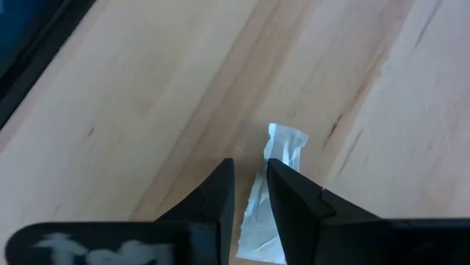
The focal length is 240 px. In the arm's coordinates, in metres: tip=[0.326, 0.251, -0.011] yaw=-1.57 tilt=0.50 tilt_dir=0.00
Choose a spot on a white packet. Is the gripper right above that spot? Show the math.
White packet: at (259, 221)
Going straight down, the gripper lands at: (257, 172)
Offset right in the image ≈ 0.000 m
Offset up in the image ≈ -0.020 m
Image right, in the arm's axes = (cos(yaw), sin(yaw)) = (cos(-1.57), sin(-1.57)) = (0.001, -1.000)
Image up, in the arm's axes = (-sin(yaw), cos(yaw)) = (1.000, 0.001)
Move = offset right * image right + offset up * image up = 0.000 * (0.001, -1.000) + (-0.020) * (1.000, 0.001) = (-0.020, 0.000) m
Goal = tip + move = (0.326, 0.251) + (-0.020, 0.000) = (0.306, 0.251) m
Distance to move = sqrt((-0.020)^2 + 0.000^2) = 0.02000 m
Lined up (within 0.02 m)? 0.02000 >= 0.02, so no
